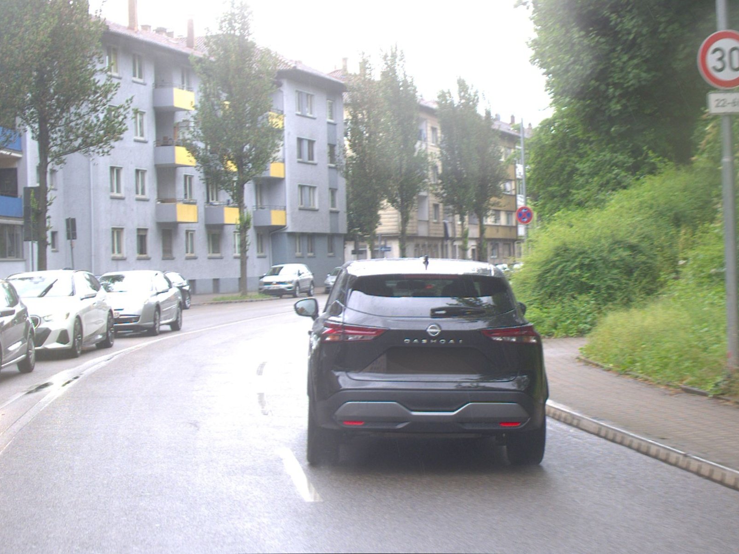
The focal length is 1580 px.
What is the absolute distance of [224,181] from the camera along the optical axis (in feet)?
229

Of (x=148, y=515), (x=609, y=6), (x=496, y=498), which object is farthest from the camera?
(x=609, y=6)

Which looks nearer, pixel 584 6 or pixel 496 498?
pixel 496 498

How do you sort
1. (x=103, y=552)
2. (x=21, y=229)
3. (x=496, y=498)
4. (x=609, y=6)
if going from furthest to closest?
1. (x=21, y=229)
2. (x=609, y=6)
3. (x=496, y=498)
4. (x=103, y=552)

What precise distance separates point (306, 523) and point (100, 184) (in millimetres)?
60837

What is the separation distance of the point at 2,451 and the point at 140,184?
59.0 metres

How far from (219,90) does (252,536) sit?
61951 millimetres

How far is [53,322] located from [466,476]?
1606cm

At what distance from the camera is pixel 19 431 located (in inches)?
596

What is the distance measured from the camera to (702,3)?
135ft

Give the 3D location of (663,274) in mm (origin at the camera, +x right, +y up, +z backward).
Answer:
(5870, 46, -31573)

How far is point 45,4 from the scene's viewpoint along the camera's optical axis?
4685 centimetres

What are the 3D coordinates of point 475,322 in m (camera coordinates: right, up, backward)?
(0.74, -0.31, -11.02)

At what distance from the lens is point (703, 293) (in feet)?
76.2

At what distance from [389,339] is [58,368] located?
1409 centimetres

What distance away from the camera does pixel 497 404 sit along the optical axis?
11.1 meters

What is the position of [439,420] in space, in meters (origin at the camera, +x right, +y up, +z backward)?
(0.49, -0.99, -10.98)

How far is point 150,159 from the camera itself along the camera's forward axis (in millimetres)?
72673

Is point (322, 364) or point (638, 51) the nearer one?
point (322, 364)

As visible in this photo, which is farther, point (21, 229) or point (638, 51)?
point (21, 229)

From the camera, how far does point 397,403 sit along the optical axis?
11.0m

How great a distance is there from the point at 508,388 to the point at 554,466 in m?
0.72

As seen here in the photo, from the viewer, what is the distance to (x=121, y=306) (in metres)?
29.7
